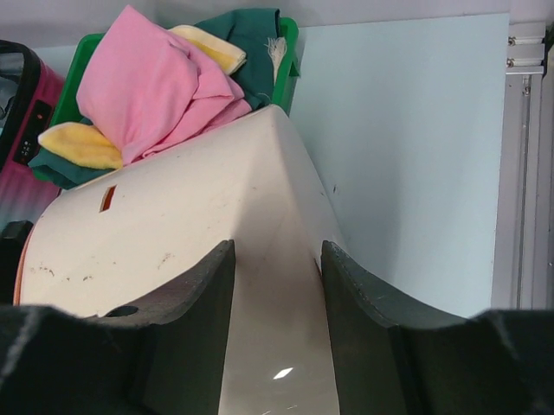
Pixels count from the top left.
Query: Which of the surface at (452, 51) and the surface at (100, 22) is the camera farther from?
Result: The surface at (100, 22) lies farther out.
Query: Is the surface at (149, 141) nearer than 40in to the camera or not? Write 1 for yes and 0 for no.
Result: 1
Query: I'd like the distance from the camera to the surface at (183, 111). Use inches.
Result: Around 14.7in.
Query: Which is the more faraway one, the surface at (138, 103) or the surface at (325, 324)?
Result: The surface at (138, 103) sits farther back.
